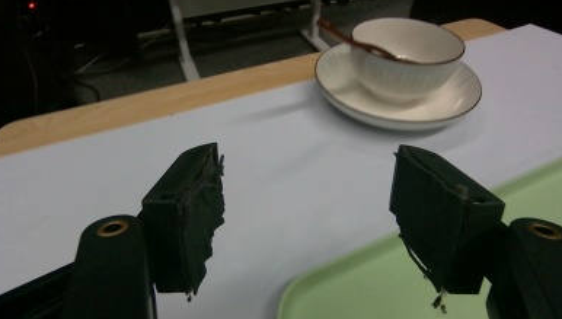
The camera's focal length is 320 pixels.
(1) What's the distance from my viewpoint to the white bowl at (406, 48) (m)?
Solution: Roughly 0.373 m.
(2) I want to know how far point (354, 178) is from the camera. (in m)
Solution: Roughly 0.288 m.
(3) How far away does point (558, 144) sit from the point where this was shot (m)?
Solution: 0.320 m, roughly.
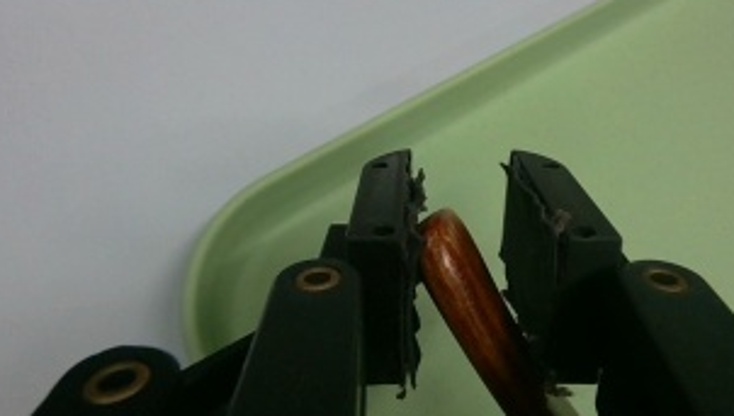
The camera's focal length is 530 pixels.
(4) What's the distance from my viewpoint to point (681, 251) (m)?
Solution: Roughly 0.145 m.
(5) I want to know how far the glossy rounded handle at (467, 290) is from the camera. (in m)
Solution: Roughly 0.086 m.
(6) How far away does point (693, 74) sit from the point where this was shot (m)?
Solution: 0.181 m, roughly.
